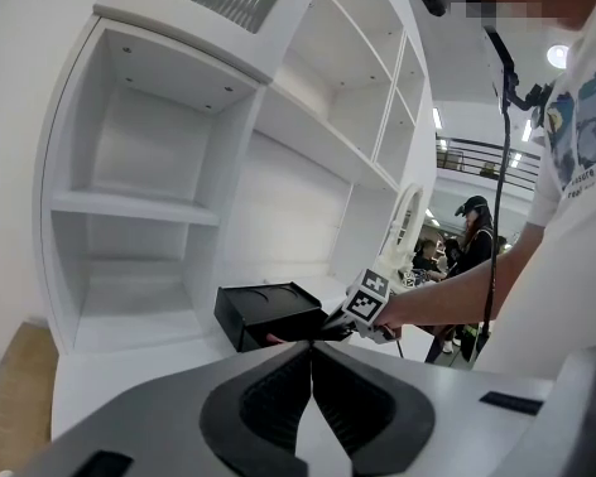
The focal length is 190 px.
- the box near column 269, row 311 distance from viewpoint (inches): 16.5
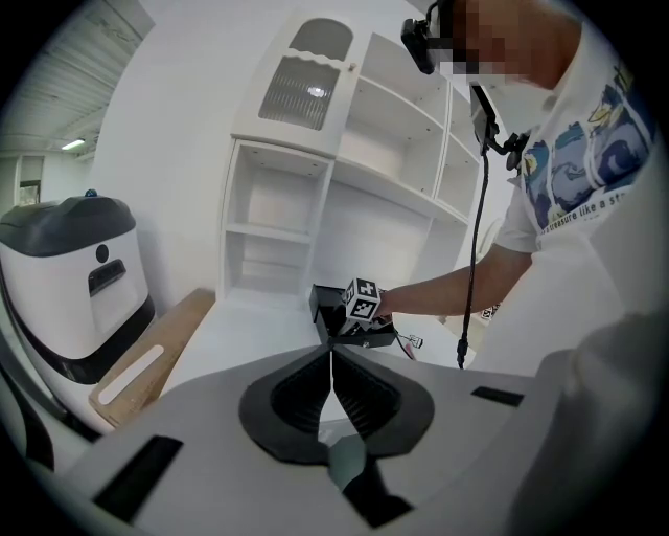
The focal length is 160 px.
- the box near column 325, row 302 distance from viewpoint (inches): 20.5
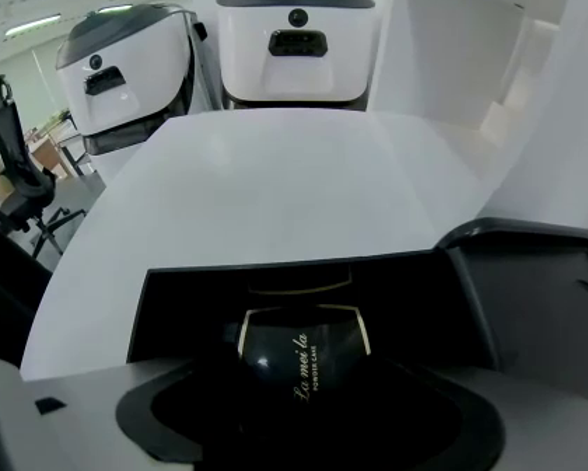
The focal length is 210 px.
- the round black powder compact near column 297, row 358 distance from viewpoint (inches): 3.7
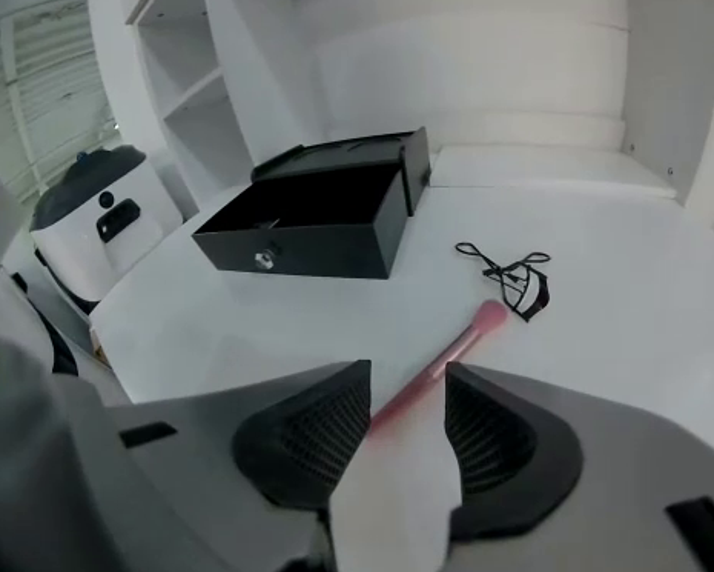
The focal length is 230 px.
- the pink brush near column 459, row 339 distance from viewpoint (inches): 5.7
